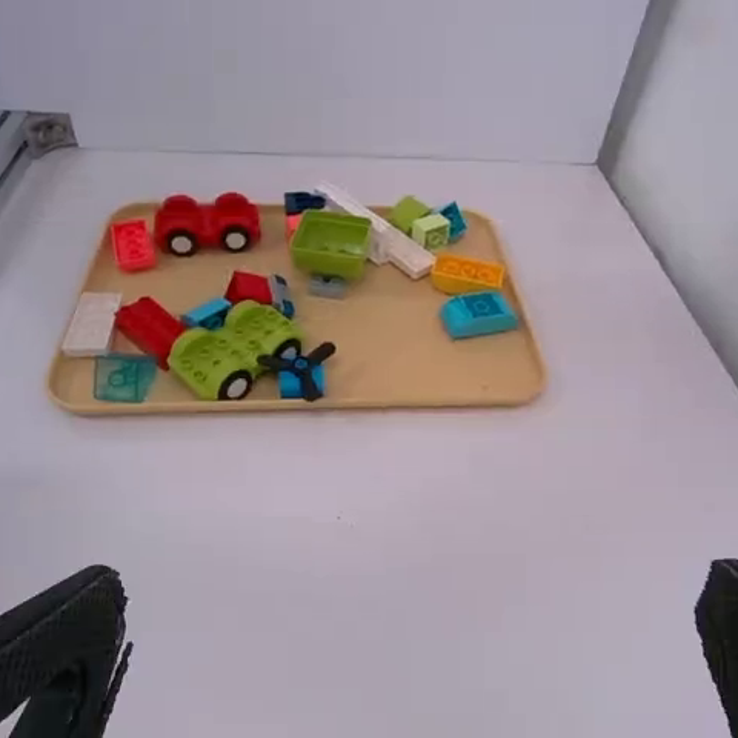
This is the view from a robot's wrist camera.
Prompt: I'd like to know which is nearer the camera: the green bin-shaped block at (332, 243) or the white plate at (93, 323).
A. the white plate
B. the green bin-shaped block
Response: A

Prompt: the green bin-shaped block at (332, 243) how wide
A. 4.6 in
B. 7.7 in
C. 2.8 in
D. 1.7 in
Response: C

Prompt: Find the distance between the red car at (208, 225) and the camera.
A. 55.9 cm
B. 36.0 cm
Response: A

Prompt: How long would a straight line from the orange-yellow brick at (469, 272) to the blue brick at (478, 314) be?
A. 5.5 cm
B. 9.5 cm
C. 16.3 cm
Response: A

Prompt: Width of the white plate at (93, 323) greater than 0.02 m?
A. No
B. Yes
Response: B

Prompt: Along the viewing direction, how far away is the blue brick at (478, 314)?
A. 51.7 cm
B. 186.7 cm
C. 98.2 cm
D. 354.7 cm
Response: A

